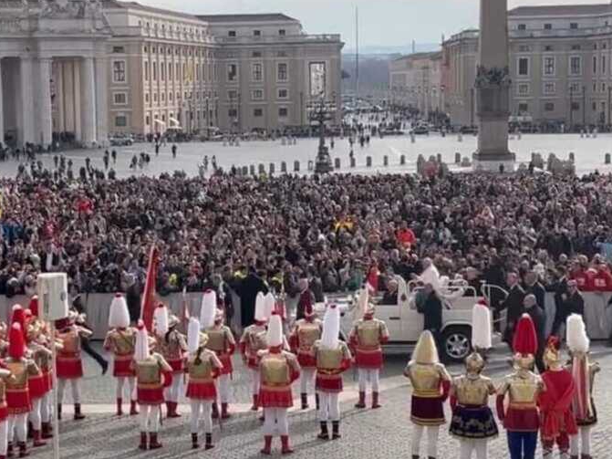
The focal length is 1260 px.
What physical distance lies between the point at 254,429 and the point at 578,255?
402 inches

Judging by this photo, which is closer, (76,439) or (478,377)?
(478,377)

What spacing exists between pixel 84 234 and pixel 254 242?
5.05 metres

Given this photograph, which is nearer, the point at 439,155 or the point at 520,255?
the point at 520,255

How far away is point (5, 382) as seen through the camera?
503 inches

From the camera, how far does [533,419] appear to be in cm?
1151

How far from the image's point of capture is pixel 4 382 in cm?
1242

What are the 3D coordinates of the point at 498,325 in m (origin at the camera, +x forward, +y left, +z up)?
(19.18, -2.91, -1.45)

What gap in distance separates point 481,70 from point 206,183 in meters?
18.5

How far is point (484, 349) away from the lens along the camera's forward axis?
1377cm

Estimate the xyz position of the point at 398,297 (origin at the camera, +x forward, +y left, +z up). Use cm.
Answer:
(1836, -134, -98)

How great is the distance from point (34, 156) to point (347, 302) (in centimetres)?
5475

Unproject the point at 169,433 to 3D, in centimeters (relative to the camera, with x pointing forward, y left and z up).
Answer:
(1411, 153, -228)

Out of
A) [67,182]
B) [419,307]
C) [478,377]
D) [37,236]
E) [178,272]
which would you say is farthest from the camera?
[67,182]

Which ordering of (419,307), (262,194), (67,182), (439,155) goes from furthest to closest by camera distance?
(439,155) > (67,182) > (262,194) > (419,307)

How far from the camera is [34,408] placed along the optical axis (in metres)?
13.7

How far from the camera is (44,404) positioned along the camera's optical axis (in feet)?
46.3

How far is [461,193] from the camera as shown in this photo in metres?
33.7

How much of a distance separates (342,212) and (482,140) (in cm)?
2495

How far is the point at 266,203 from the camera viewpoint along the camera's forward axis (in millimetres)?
31116

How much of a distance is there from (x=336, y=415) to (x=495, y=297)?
6.84 m

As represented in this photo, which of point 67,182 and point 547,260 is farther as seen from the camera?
point 67,182

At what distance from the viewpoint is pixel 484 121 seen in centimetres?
5343
